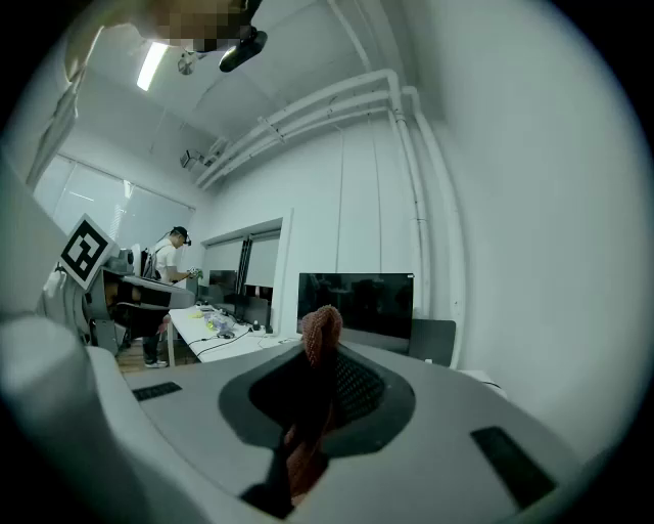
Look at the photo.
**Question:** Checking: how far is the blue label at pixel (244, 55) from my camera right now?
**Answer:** There isn't a blue label in this view.

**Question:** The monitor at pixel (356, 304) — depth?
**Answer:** 28.1 in.

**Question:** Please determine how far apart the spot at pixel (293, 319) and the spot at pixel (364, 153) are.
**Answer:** Best guess: 59.9 in.

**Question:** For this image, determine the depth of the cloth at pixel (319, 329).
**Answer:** Looks like 3.3 in.

